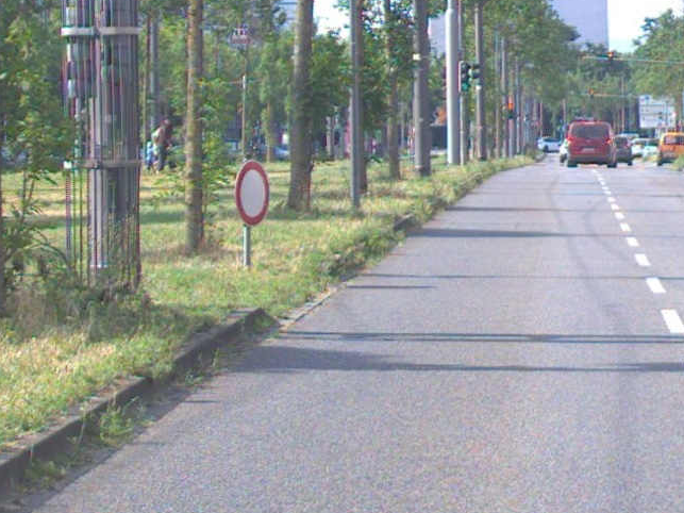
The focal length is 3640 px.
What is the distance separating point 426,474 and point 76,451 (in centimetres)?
146

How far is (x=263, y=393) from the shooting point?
63.2 ft

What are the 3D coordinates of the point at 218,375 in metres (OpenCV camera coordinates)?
(-0.68, 0.65, 20.15)

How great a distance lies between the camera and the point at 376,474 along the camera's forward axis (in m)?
15.2

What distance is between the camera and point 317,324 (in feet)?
82.5

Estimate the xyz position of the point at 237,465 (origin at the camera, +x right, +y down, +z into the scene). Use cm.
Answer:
(-44, 88, 1542)

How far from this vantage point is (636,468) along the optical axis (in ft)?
50.8

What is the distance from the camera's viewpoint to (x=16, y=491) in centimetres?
1406

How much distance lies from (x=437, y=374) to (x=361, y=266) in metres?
12.4

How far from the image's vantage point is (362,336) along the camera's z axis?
24015 millimetres

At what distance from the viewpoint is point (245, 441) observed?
16.7 meters

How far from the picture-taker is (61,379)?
1779 cm

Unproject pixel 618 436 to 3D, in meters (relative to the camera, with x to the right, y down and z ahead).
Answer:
(1.28, 0.83, 16.91)

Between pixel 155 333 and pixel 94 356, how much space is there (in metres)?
1.75

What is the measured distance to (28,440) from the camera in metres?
14.9
